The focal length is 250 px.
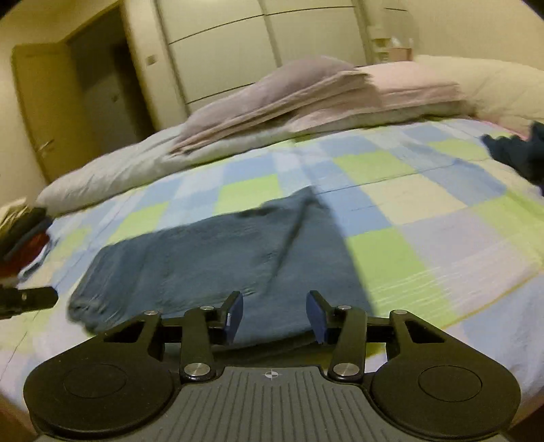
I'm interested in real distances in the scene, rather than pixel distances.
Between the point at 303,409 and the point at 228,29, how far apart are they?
7.687 feet

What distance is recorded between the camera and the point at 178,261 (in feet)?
0.950

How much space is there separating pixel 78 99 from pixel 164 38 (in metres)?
1.118

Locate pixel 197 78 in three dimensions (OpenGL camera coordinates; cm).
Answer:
(-63.7, 132.7, -177.9)

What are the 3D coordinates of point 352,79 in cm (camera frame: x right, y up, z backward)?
(25.9, 51.7, -69.9)

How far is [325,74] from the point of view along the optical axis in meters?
0.715

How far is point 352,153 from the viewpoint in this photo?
0.609 meters

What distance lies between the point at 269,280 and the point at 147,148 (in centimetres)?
104.1

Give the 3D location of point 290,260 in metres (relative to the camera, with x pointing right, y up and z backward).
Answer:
(0.020, -0.027, -0.292)

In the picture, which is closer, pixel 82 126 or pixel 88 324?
pixel 88 324

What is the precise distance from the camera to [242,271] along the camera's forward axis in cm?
27.5

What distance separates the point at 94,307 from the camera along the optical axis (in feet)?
0.769

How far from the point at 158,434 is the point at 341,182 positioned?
1.644 ft

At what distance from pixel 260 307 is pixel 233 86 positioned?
2114 millimetres

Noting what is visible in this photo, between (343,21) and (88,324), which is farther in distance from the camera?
(343,21)

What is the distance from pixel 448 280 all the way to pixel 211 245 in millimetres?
274

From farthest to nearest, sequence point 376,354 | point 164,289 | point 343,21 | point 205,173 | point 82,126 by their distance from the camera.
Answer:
1. point 82,126
2. point 343,21
3. point 205,173
4. point 164,289
5. point 376,354

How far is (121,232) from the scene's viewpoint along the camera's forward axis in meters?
0.559

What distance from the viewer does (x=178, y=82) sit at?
1.783 metres

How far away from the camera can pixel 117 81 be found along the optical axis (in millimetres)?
2276

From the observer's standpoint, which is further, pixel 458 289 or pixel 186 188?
pixel 186 188

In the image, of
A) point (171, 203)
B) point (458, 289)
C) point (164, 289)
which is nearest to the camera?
point (458, 289)

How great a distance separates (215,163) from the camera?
0.803 metres
